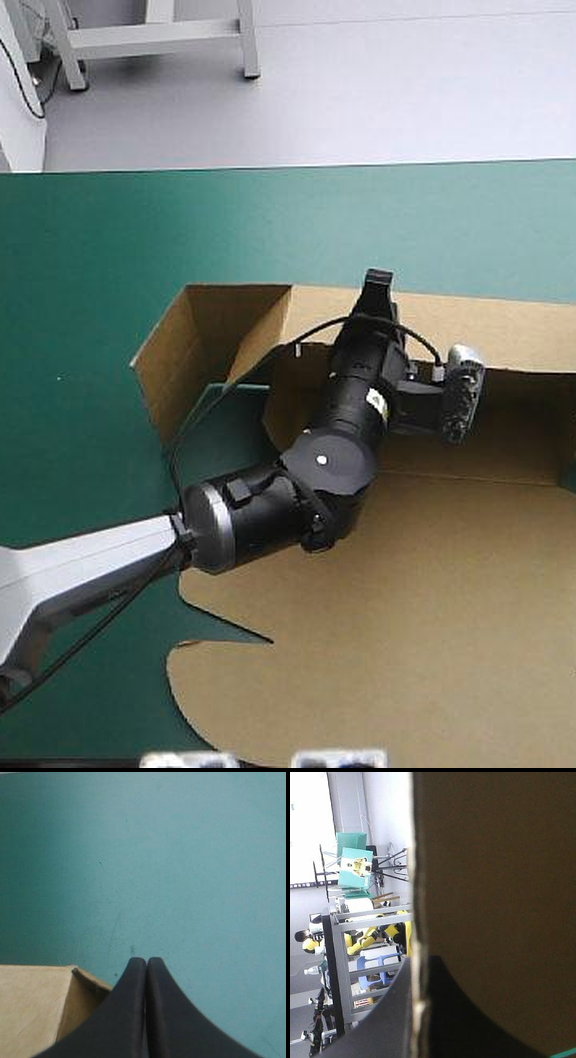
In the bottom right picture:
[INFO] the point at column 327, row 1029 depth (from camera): 2.0 m.
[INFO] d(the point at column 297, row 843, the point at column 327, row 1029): 3.7 m.
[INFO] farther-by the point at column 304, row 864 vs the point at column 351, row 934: 1.6 m.
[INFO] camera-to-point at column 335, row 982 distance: 1.6 m.
